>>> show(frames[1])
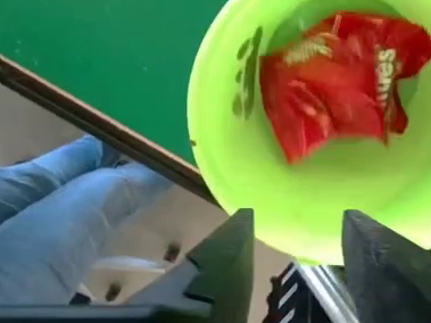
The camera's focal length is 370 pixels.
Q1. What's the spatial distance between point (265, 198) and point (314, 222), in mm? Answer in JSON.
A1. {"answer_mm": 30}

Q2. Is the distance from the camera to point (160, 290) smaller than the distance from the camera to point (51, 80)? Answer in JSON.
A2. {"answer": true}

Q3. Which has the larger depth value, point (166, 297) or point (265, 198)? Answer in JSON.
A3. {"answer": "point (265, 198)"}

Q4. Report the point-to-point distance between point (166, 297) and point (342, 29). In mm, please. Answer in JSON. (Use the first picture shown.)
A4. {"answer_mm": 208}

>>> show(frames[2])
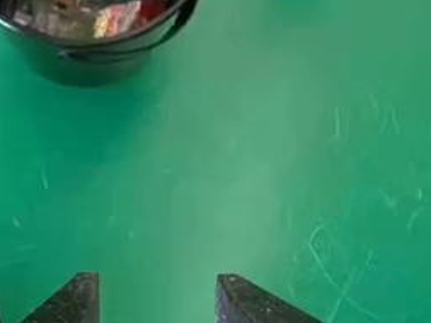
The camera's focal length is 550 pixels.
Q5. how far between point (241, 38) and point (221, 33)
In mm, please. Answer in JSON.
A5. {"answer_mm": 14}

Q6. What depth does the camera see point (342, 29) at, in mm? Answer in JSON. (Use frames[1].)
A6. {"answer_mm": 220}

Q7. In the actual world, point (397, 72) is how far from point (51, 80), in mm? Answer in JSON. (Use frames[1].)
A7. {"answer_mm": 258}

